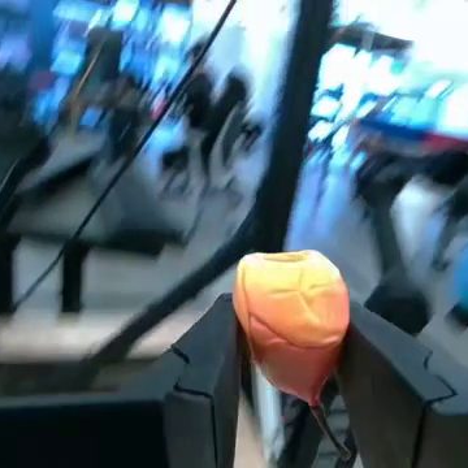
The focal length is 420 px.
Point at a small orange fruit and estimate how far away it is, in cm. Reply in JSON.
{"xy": [293, 319], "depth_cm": 8.6}
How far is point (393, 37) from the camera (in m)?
3.307
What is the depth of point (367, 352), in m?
0.080
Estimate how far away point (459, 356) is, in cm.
229.8
